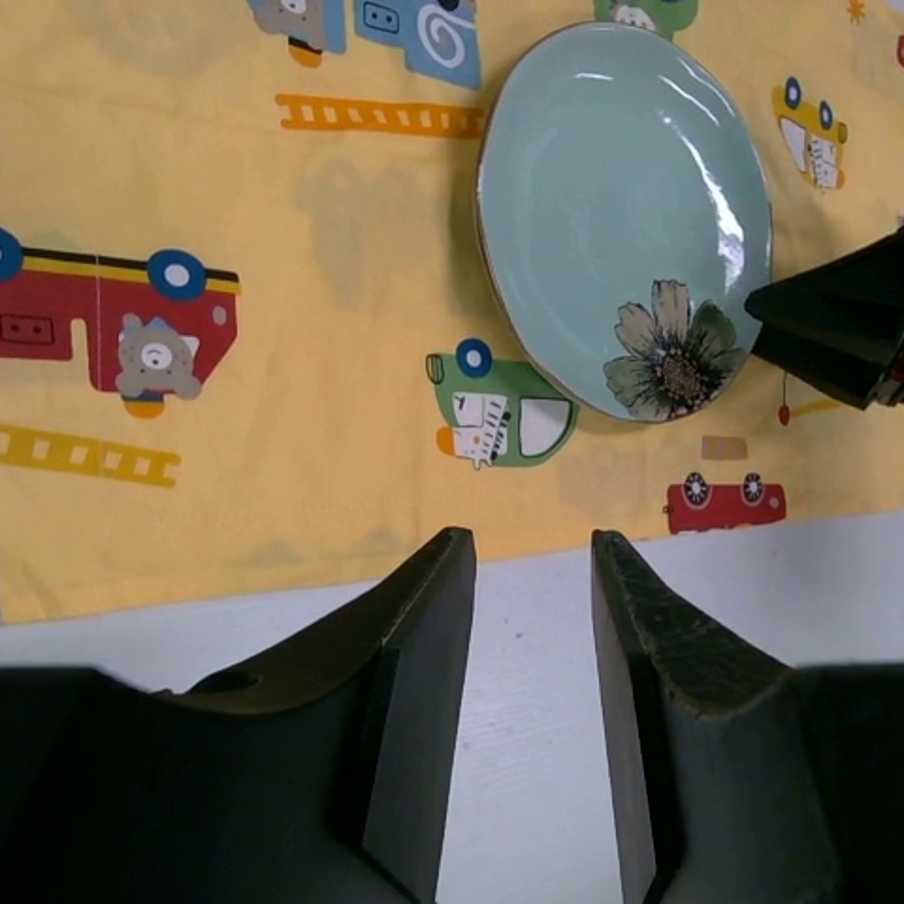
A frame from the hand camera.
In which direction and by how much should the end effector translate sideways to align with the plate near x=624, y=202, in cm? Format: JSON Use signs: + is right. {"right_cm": 4.1}
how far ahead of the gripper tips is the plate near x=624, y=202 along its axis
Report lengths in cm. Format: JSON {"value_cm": 26.1}
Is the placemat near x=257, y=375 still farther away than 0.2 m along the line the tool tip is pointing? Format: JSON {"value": false}
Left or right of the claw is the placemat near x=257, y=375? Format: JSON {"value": "left"}
